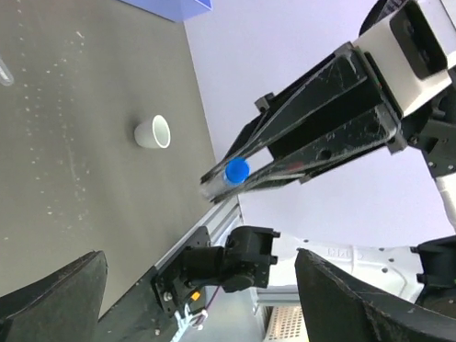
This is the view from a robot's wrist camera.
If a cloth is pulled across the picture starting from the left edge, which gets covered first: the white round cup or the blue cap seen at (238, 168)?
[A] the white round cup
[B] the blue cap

[A] the white round cup

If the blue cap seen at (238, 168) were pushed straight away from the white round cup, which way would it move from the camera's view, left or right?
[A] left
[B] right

[B] right

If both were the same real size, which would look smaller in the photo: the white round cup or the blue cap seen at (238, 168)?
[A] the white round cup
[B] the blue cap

[A] the white round cup

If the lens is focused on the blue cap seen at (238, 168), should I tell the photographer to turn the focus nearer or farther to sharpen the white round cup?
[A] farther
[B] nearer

[A] farther

